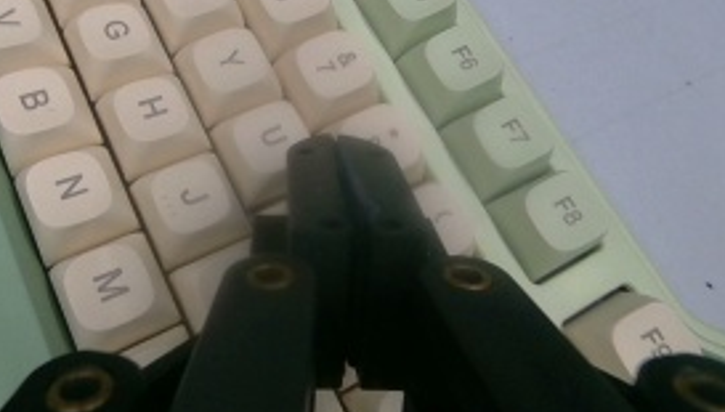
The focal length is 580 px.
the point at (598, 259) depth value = 12.7 centimeters
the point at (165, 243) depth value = 9.9 centimeters
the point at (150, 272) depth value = 9.7 centimeters
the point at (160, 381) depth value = 6.1 centimeters
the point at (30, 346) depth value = 8.6 centimeters
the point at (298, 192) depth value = 8.3 centimeters
